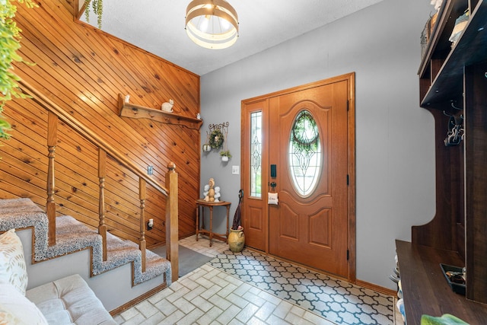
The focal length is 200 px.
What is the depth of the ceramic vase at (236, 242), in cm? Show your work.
Endpoints: (236, 229), (236, 252)
True size ~ 34.2 cm
Size in pixels = 252 - 229 = 23 px
Depth = focal length * true size / size in pixels = 200 * 34.2 / 23 = 297.4 cm
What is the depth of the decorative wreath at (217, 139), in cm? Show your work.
Endpoints: (217, 129), (217, 149)
True size ~ 34.3 cm
Size in pixels = 149 - 129 = 20 px
Depth = focal length * true size / size in pixels = 200 * 34.3 / 20 = 343.0 cm
